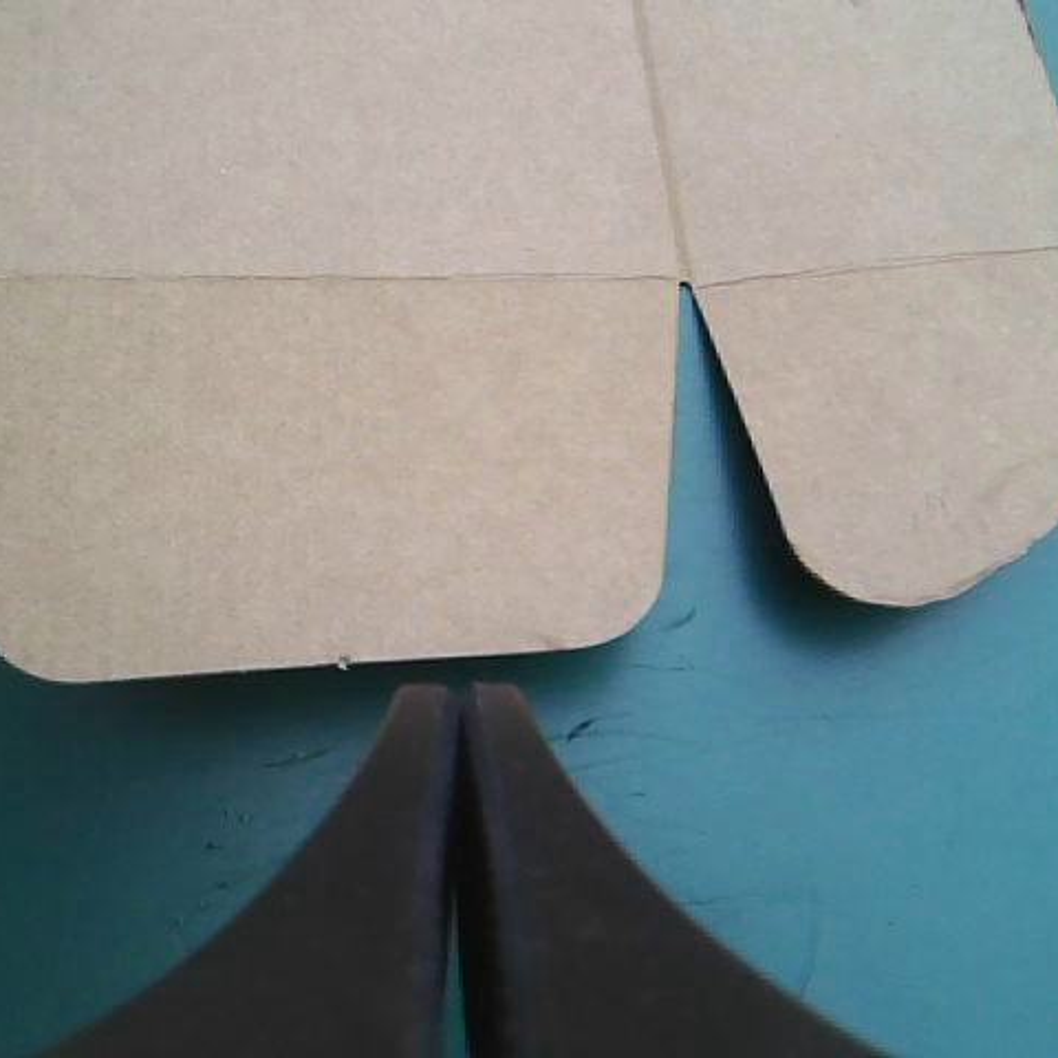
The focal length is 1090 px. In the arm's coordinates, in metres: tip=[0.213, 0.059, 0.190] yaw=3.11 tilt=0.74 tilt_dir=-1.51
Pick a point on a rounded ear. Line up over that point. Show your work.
Rounded ear: pixel (933, 419)
Spot straight below the gripper: (490, 828)
Error right in the picture ≈ 0.101 m
Error up in the picture ≈ 0.090 m
Picture right, in the arm's axes = (cos(yaw), sin(yaw)) = (cos(3.11), sin(3.11)) = (-1.000, 0.032)
Picture up, in the arm's axes = (-sin(yaw), cos(yaw)) = (-0.032, -1.000)
Move = error right * picture right + error up * picture up = 0.101 * (-1.000, 0.032) + 0.090 * (-0.032, -1.000) = (-0.104, -0.087) m
Target = tip + move = (0.213, 0.059) + (-0.104, -0.087) = (0.109, -0.028) m
Length of the move = sqrt((-0.104)^2 + (-0.087)^2) = 0.136 m
Already lined up (within 0.02 m)? 0.136 >= 0.02, so no
